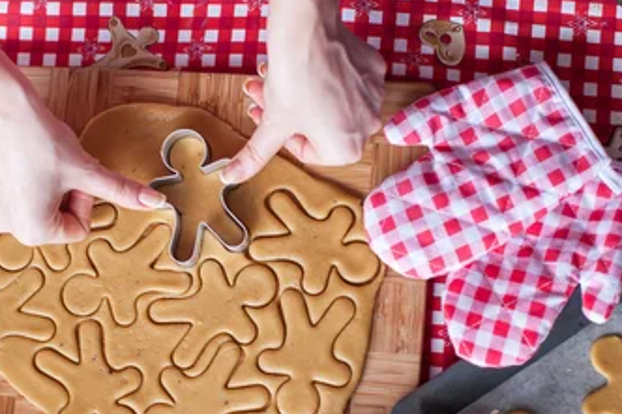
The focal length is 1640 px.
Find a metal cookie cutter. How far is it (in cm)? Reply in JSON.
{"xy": [182, 178], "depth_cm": 114.5}
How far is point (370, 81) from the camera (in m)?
1.090
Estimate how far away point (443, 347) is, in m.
1.151
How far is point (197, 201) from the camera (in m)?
1.145
